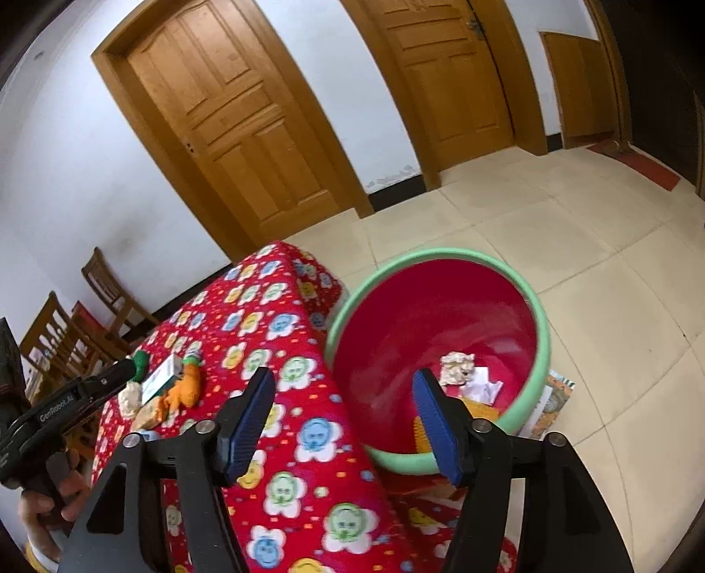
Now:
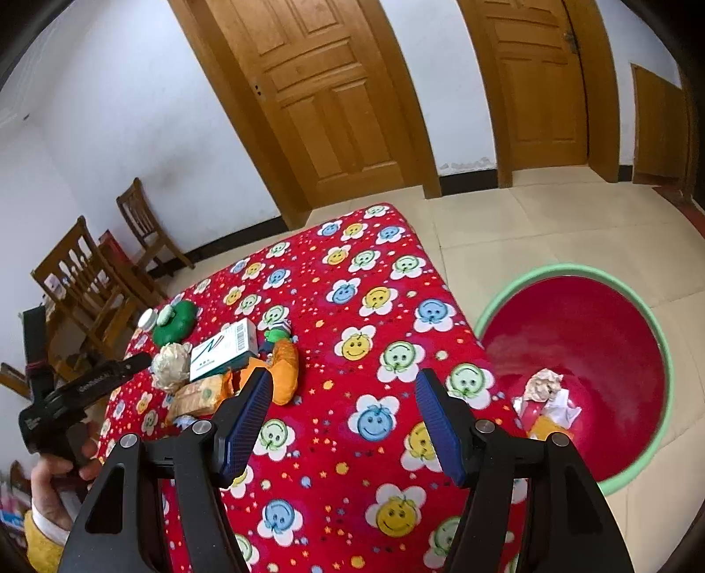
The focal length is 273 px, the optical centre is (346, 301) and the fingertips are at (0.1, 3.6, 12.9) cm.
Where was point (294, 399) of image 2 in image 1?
[198, 402]
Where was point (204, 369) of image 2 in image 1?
[150, 395]
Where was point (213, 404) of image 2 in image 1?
[154, 416]
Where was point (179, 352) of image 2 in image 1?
[135, 387]
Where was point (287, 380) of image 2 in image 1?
[189, 387]
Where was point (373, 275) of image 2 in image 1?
[251, 304]
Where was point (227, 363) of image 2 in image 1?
[162, 387]
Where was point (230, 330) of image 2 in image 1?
[164, 364]
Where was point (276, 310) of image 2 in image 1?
[194, 344]
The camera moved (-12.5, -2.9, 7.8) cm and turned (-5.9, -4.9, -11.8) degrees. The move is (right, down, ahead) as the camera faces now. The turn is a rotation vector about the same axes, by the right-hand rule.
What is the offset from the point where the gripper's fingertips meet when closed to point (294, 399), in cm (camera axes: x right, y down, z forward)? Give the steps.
Match in image 1: (198, 402)
Lens distortion: too large to triangulate
Depth by eye ≈ 22.2 cm
Right of the camera ≈ -4.5 cm
Down from the camera ≈ 8.4 cm
From the fingertips = (right, down, depth) - fingertips = (-4.5, 8.4, 22.2) - (0.1, 3.6, 12.9) = (-4.6, 4.8, 9.3) cm
If I closed now, would that point be between the fingertips? no
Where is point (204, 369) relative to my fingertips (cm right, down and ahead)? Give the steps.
Match in image 1: (150, 395)
Lens distortion: too large to triangulate
Depth by eye ≈ 26.2 cm
Right of the camera ≈ -15.5 cm
Down from the camera ≈ 7.4 cm
From the fingertips = (right, down, depth) - fingertips = (-15.5, 7.4, 26.2) - (0.1, 3.6, 12.9) = (-15.6, 3.8, 13.3) cm
If I closed now, would that point be between the fingertips? no
